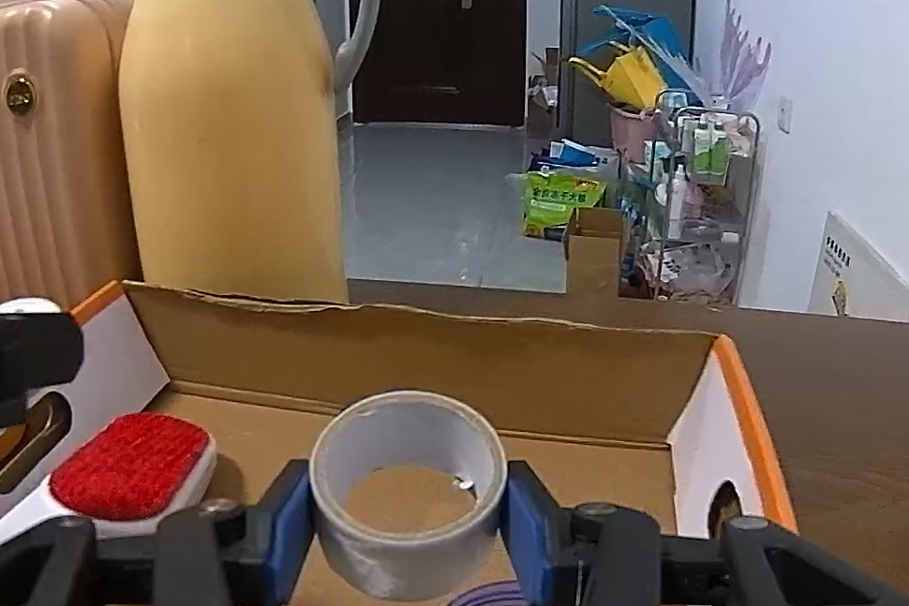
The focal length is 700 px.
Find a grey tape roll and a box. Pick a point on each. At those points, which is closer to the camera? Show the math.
Grey tape roll: pixel (388, 429), depth ≈ 15.1 cm
Box: pixel (596, 230), depth ≈ 205.7 cm
Depths: 15.1 < 205.7
Closer: grey tape roll
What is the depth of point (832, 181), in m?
1.238
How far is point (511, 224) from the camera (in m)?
2.976
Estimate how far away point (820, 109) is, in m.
1.293
